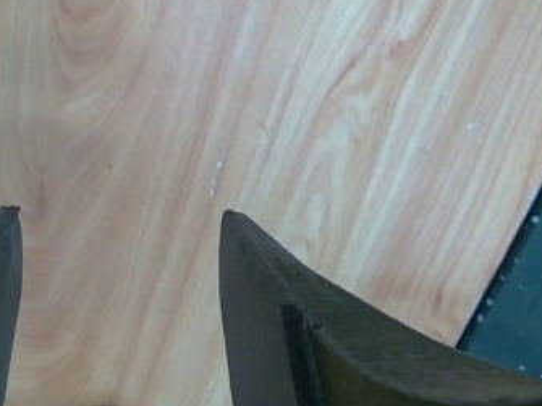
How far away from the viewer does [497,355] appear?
30.8 cm

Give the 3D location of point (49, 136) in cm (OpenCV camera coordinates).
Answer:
(-6.5, -1.9, 19.7)

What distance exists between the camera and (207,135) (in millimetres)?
214

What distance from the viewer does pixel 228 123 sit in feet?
0.70

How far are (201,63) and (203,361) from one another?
0.12 metres

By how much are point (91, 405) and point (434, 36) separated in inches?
6.90

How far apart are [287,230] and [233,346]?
0.374 feet

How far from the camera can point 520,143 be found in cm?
25.4

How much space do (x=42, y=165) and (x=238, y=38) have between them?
69mm

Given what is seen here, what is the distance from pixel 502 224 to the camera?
272 mm

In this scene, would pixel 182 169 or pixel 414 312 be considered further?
pixel 414 312

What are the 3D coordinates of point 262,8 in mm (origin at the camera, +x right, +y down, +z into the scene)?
(-3, -55, 198)

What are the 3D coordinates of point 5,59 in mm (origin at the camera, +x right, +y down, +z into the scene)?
(-73, -39, 180)

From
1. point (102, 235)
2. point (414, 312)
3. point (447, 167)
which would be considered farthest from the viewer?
point (414, 312)

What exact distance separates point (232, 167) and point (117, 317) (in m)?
0.07

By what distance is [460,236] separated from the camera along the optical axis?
0.884ft

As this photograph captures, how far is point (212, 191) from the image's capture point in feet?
0.74

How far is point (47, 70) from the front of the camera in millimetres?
186

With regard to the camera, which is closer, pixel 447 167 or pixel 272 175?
pixel 272 175

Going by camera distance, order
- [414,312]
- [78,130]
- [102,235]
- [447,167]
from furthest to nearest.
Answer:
[414,312] → [447,167] → [102,235] → [78,130]

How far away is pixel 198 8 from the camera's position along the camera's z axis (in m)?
0.19

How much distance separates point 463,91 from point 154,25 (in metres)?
0.10
